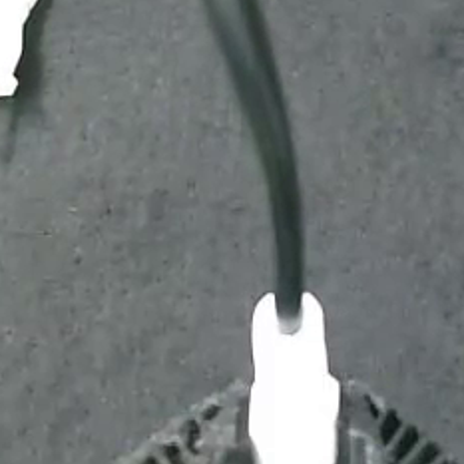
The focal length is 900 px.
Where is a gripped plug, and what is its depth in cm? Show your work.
Position in the image: (293, 451)
Edge pixels: (249, 430), (337, 430)
Span in pixels = 337 - 249 = 88 px
Real span ≈ 1.2 cm
Depth = focal length × real span / span in pixels = 900 × 1.2 / 88 = 12.3 cm
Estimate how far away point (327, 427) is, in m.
0.123
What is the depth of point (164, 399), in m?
0.215
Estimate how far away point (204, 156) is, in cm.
23.2
